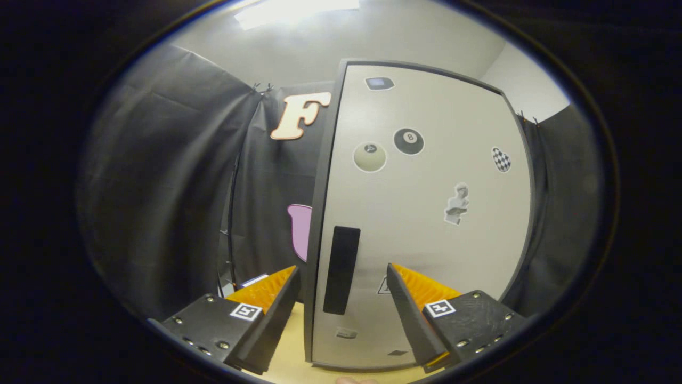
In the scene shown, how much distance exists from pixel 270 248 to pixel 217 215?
290 mm

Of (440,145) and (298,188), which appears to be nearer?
(440,145)

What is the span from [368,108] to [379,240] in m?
0.199

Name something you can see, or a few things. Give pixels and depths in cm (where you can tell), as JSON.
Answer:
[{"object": "pale cabinet door", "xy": [425, 214], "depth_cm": 18.6}, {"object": "light wooden tabletop", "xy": [291, 351]}]

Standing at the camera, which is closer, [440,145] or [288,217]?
[440,145]

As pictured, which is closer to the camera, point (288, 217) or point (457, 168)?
point (457, 168)

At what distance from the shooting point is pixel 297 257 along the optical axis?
64.6 cm

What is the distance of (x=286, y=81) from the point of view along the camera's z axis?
0.720 metres

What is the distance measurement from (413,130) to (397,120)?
27 millimetres

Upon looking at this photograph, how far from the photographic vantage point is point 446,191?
18.5 centimetres

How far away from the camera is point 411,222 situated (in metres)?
0.187

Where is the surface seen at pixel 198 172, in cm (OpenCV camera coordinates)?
(-55.4, -11.5, 48.4)

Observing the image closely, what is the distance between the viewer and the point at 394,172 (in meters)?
0.197

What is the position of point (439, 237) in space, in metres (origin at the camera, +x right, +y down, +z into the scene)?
(0.111, 0.051, 0.180)

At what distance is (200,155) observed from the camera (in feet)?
1.561

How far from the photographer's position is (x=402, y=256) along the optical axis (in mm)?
182

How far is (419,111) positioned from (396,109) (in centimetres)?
3.3

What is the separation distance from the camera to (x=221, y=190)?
61.8 centimetres
